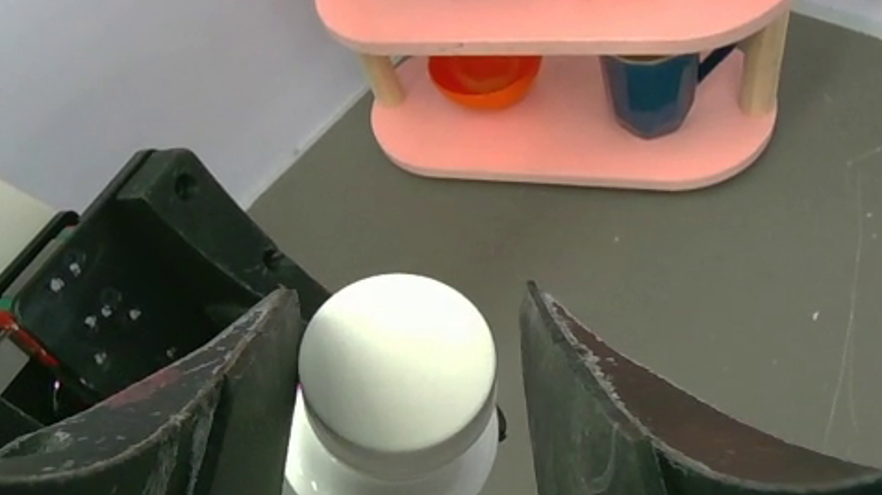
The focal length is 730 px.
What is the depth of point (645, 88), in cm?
60.5
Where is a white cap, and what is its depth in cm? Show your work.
Position in the image: (399, 353)
Edges: (397, 275), (397, 475)
Apparent size = 475 - 275 = 200 px
True size ~ 3.9 cm
Distance = focal length * true size / apparent size = 730 * 3.9 / 200 = 14.2 cm
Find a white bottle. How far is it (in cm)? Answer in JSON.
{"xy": [395, 432], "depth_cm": 13.1}
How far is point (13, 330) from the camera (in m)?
0.167
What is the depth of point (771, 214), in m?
0.625
